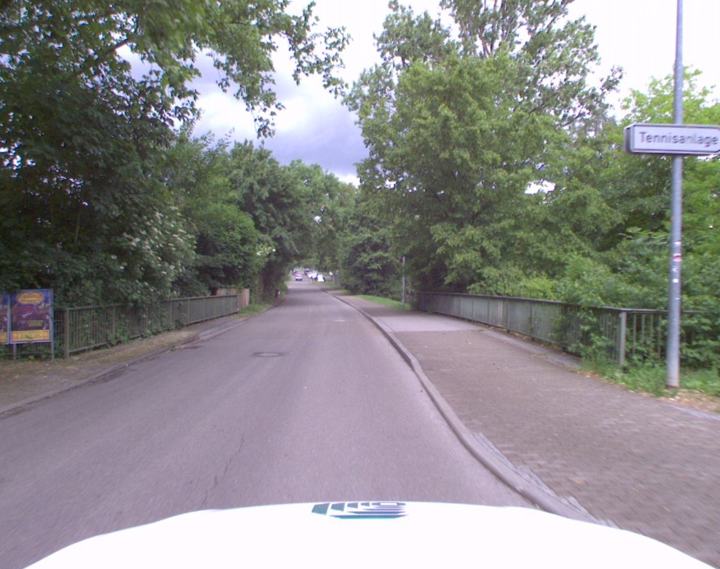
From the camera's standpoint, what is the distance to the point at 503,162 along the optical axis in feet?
80.8

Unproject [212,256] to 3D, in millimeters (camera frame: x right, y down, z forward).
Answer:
(-7120, -1357, 27566)

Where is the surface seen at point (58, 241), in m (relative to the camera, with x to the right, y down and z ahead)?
(-6.38, -0.90, 12.04)

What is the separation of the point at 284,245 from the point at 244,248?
1149cm

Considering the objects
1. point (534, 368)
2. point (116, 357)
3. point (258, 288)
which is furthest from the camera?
point (258, 288)

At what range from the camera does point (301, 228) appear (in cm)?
4173

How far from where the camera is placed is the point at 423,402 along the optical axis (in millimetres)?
7395

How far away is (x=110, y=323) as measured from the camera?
13282 mm

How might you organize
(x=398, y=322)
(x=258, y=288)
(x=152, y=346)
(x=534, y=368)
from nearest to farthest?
(x=534, y=368) < (x=152, y=346) < (x=398, y=322) < (x=258, y=288)

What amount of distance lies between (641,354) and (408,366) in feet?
13.6

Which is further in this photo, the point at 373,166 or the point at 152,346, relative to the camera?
the point at 373,166

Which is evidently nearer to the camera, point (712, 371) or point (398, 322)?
point (712, 371)

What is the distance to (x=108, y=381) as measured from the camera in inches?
384

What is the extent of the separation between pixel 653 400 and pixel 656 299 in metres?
2.74

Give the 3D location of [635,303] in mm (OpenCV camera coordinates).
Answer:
(4481, 300, 9482)

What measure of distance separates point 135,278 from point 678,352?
11375 mm

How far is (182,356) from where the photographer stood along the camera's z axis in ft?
40.7

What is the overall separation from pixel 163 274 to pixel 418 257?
44.1 feet

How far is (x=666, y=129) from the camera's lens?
7.40 meters

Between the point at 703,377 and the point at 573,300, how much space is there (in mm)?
3386

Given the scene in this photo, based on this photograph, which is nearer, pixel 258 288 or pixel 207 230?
pixel 207 230

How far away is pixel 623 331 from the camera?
29.9ft

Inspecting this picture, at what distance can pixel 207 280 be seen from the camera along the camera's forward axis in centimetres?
2685
